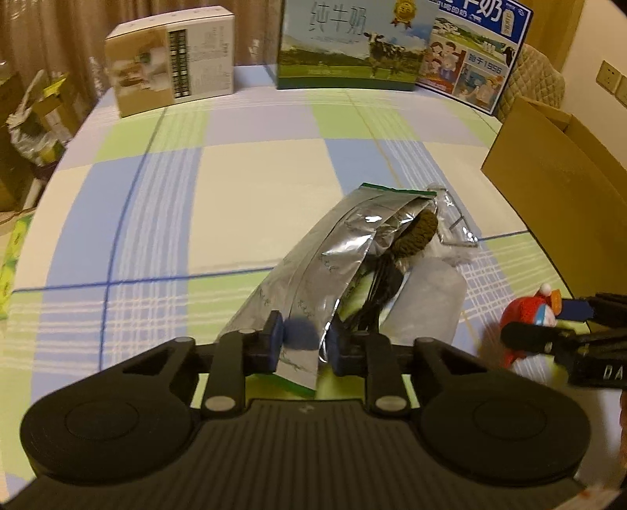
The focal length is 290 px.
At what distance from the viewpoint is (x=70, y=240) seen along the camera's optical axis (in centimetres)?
21.4

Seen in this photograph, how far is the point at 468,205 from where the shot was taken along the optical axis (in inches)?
11.87

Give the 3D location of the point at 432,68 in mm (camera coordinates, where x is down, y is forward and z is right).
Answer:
(-368, 472, 254)

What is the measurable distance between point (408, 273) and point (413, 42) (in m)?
0.43

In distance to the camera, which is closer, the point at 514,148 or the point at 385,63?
the point at 514,148

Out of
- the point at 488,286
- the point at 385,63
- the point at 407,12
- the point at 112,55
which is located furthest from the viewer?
the point at 385,63

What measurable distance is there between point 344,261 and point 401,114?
0.36 metres

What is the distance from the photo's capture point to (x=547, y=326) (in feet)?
0.42

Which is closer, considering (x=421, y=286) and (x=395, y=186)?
(x=421, y=286)

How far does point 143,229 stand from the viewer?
0.23m

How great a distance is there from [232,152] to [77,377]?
269 millimetres

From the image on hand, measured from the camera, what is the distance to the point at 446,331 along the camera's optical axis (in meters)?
0.18

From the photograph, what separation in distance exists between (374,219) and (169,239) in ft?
0.55

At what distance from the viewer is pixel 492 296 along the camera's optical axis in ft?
0.76

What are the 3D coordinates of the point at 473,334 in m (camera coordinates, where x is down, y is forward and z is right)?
(0.069, 0.207, 0.137)

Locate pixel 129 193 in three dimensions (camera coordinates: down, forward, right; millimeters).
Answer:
(-58, 256, -181)

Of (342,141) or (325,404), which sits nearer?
(325,404)

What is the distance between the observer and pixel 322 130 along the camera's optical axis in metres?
0.35

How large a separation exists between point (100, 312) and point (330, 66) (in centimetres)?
45.2

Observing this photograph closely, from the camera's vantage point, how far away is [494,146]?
0.31 metres

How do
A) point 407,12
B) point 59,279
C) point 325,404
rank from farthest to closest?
point 407,12, point 59,279, point 325,404

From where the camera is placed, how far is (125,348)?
17.1cm

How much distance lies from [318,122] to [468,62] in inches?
14.81
